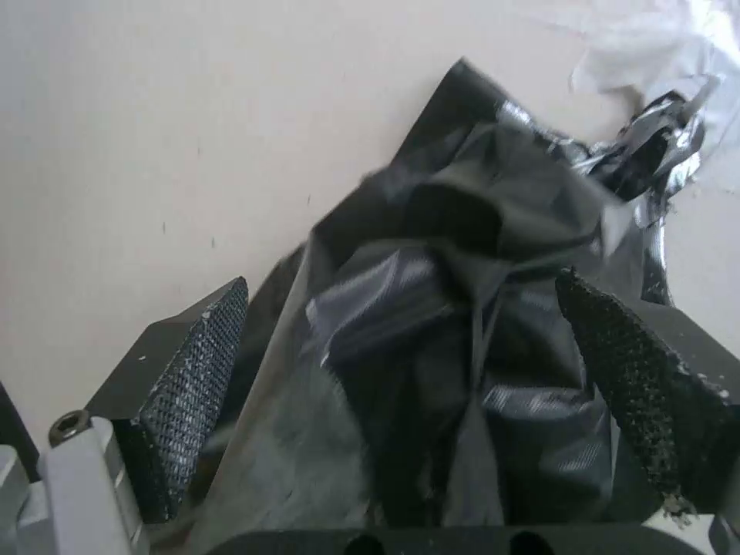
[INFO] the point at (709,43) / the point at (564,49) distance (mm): 87
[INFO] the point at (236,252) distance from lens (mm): 401
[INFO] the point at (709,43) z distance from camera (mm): 246
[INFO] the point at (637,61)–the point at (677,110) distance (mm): 38
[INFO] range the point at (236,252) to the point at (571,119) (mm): 328
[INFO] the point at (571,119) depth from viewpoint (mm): 279
